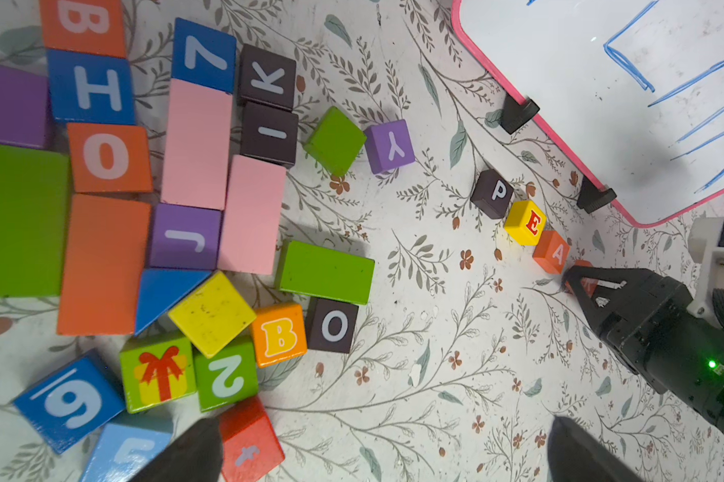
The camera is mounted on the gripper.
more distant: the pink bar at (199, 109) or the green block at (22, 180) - The pink bar
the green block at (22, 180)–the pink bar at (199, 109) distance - 7.8 centimeters
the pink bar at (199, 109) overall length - 6.0 centimeters
